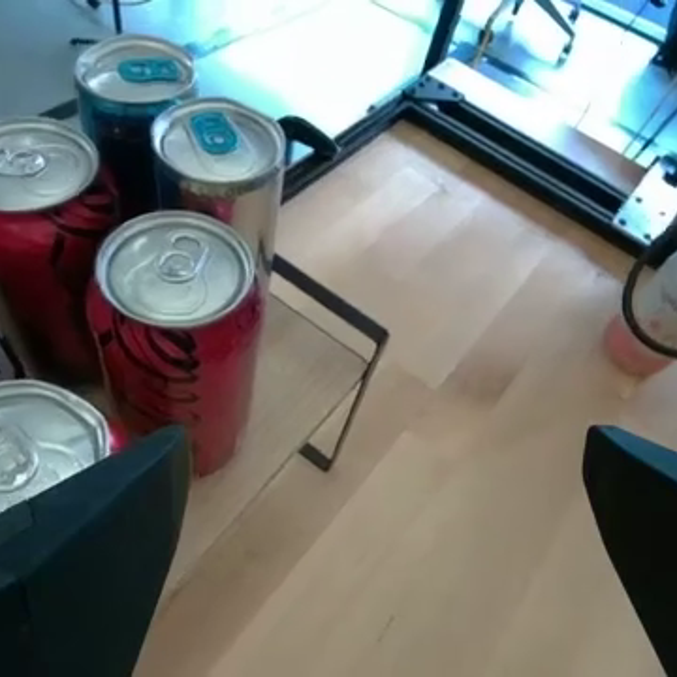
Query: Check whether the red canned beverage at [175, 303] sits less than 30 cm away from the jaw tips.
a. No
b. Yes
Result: b
